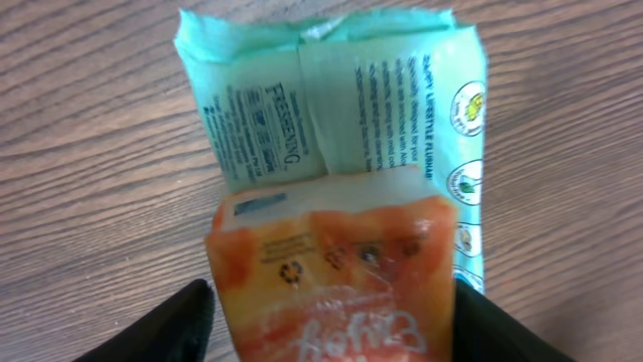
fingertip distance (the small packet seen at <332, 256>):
3.2 cm
